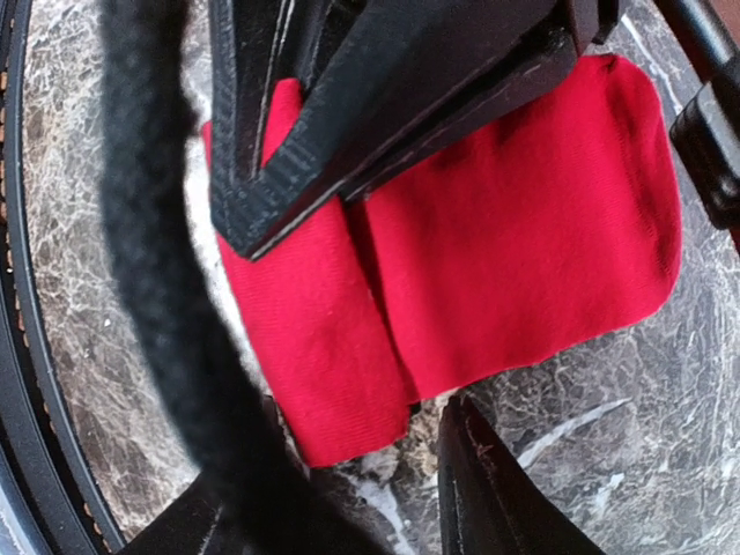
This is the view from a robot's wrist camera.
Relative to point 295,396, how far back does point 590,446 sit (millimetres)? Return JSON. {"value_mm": 30}
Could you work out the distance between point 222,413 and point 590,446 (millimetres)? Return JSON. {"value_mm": 116}
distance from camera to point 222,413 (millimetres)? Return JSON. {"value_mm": 104}
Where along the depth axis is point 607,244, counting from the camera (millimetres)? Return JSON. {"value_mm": 96}
